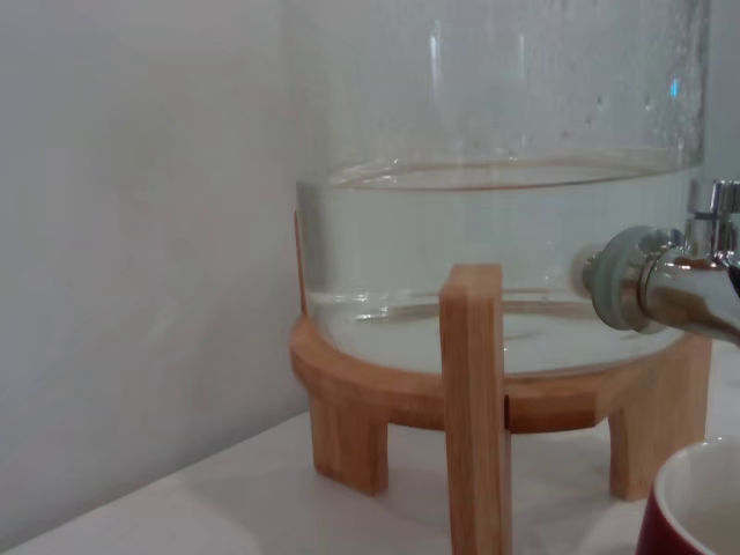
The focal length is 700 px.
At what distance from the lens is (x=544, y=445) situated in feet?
1.290

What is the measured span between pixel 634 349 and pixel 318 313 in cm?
11.3

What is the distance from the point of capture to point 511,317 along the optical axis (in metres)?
0.235

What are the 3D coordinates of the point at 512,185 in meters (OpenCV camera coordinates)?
(0.048, -0.030, 0.225)

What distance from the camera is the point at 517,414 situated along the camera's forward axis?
0.214 metres

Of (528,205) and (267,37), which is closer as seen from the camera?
(528,205)

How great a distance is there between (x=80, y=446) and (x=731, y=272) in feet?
1.010

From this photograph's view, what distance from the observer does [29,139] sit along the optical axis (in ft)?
1.035

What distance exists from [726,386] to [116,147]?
38.6cm

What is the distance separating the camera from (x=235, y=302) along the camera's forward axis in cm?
40.9

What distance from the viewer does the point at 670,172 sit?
223 millimetres

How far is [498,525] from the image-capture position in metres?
0.208

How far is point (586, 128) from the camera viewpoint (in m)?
0.219

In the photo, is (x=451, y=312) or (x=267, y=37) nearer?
(x=451, y=312)

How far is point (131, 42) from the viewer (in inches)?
13.31

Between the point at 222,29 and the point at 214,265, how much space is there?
12.5cm

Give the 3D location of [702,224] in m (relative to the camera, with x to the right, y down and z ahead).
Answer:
(0.096, -0.016, 0.201)

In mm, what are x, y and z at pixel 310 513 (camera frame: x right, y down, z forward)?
(-25, 114, 344)

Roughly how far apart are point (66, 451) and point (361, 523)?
6.00 inches

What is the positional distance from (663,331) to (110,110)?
0.262 meters

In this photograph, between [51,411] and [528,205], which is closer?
[528,205]
